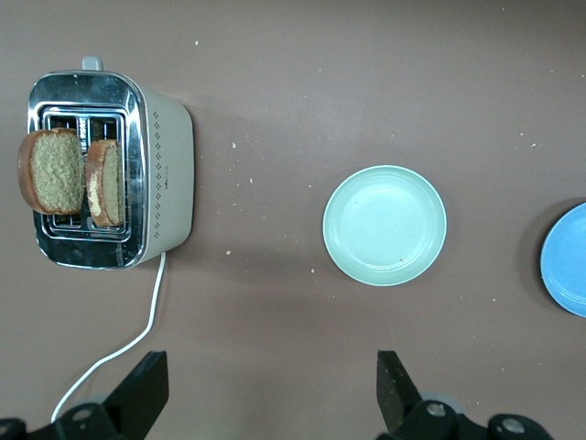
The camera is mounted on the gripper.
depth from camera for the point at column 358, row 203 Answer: About 0.588 metres.
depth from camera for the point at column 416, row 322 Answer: About 0.614 metres.
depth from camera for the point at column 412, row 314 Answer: About 0.612 metres.
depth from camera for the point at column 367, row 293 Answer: About 0.613 metres.
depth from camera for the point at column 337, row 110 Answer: About 0.576 metres.
